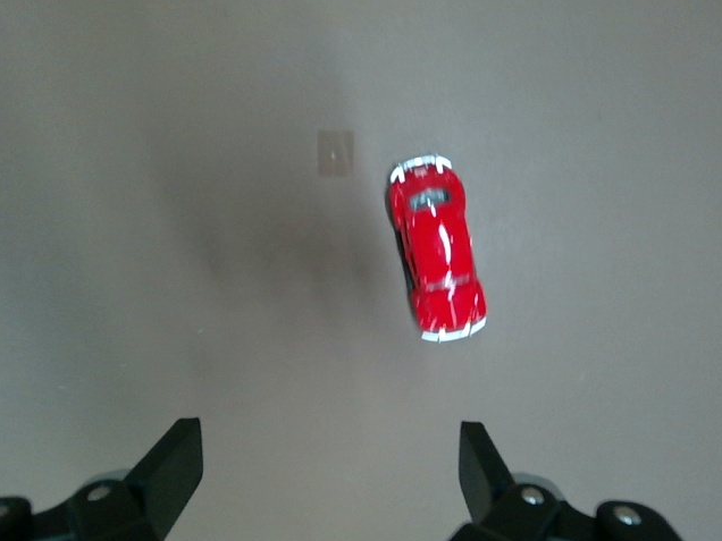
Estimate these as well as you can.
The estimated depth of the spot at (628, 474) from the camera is 31.8cm.
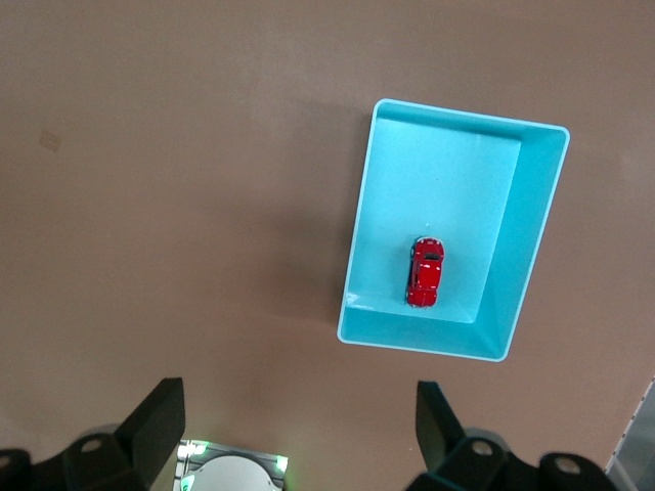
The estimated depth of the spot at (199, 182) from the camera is 58.3cm.
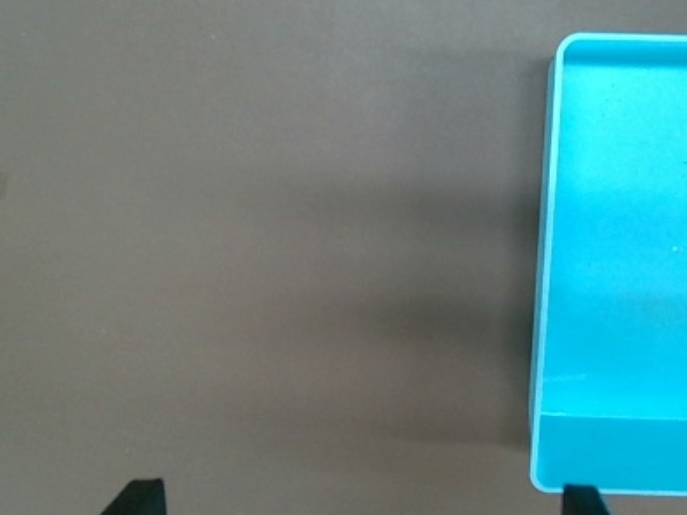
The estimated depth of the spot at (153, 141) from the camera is 55.9cm.
